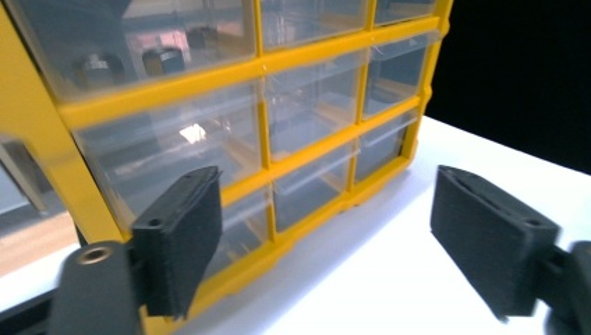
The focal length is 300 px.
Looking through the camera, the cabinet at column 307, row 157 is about 11.3 in away.
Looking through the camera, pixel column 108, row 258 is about 2.4 in away.
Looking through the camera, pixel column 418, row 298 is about 11.5 in away.
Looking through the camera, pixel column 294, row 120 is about 10.4 in away.
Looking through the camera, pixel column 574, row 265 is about 2.4 in away.
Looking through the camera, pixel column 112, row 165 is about 6.8 in away.
